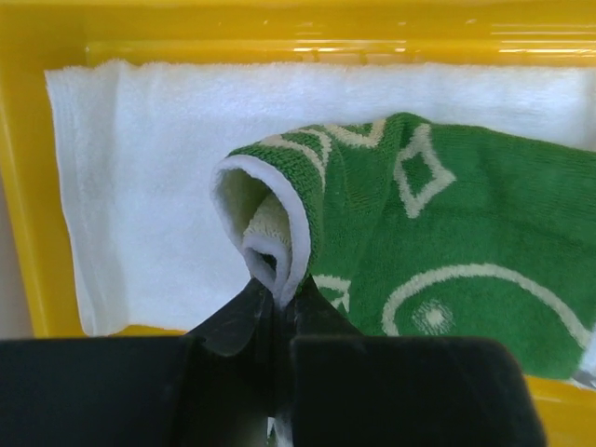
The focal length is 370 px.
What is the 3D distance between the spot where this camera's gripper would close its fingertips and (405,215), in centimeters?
6.7

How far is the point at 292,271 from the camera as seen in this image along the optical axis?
0.318ft

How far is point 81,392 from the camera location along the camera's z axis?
37mm

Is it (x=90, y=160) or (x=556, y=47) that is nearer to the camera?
(x=556, y=47)

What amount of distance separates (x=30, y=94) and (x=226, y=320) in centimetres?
19.2

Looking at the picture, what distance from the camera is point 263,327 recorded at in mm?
80

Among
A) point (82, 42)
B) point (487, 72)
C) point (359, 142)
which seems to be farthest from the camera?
point (82, 42)

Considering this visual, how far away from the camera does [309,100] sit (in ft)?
0.614

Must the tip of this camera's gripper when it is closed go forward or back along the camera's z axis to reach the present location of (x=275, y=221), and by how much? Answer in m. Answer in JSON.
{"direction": "back", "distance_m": 0.042}

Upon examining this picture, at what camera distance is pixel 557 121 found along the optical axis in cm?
17.4

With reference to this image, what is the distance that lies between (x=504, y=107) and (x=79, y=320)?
11.06 inches

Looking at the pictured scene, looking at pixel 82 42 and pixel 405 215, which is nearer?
pixel 405 215

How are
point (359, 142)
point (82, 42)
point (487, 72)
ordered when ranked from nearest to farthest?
1. point (359, 142)
2. point (487, 72)
3. point (82, 42)

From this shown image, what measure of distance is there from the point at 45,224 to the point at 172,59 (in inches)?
4.77

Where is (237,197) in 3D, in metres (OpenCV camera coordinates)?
(-0.019, -0.009, 0.112)

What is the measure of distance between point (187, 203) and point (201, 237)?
21mm

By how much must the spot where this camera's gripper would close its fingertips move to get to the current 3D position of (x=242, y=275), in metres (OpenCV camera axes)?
(-0.028, 0.011, 0.065)

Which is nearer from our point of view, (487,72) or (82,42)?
(487,72)

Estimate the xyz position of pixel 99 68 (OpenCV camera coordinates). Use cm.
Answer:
(-11.0, -8.8, 19.8)

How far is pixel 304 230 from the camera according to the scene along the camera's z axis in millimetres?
96

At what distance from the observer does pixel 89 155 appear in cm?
20.8

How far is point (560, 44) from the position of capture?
17.1 cm

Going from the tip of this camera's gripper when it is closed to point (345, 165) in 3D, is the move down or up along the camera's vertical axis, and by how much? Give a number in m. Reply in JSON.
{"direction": "up", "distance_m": 0.041}

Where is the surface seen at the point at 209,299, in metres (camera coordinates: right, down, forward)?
(-0.025, 0.020, 0.101)

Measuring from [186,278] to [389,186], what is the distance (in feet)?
0.447

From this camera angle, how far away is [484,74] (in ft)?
0.572

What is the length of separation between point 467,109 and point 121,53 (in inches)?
7.43
